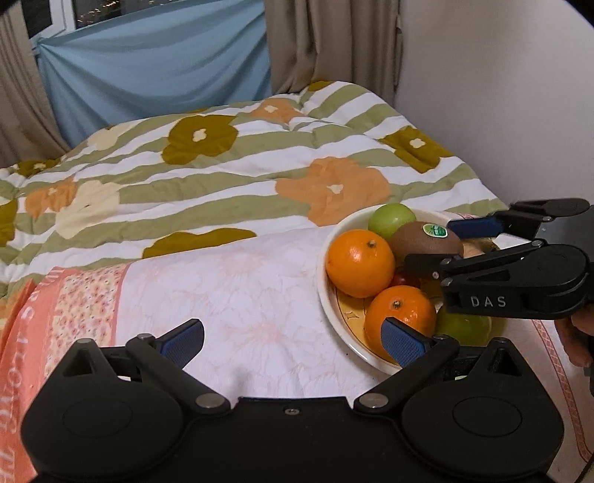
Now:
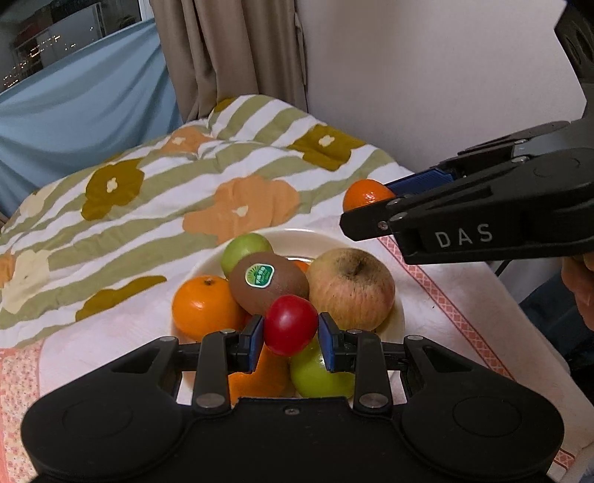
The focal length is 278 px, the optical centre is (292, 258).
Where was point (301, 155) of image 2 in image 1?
[393, 151]
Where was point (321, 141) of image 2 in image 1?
[412, 143]
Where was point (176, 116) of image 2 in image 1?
[265, 87]
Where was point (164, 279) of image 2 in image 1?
[254, 235]
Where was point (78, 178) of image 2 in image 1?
[160, 122]
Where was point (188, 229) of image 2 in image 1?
[281, 193]
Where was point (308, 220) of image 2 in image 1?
hidden
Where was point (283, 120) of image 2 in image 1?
[376, 114]
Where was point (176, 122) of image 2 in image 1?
[263, 92]
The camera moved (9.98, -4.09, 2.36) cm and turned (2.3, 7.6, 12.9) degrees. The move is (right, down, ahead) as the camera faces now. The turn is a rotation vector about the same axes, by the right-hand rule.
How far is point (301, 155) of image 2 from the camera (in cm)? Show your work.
Match in image 1: (393, 151)
Lens distortion: too large to triangulate
Depth ≈ 78.6 cm
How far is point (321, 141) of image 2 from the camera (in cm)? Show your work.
Match in image 1: (412, 143)
Lens distortion: too large to triangulate
Depth ≈ 80.9 cm
